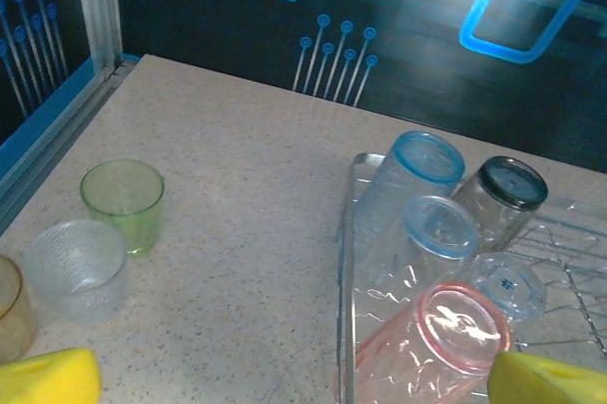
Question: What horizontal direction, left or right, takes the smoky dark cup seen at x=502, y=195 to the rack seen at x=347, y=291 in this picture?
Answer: left

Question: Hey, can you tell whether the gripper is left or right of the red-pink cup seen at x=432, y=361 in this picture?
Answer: left

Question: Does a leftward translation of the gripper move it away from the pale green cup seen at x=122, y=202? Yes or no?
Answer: no

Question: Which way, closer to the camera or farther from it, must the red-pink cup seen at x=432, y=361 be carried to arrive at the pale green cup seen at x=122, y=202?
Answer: farther

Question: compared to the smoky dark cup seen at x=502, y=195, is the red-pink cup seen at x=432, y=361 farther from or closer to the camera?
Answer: closer

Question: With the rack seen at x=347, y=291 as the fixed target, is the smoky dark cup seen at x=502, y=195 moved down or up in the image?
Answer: down

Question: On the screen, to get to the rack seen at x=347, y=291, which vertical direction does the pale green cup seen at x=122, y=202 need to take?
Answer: down

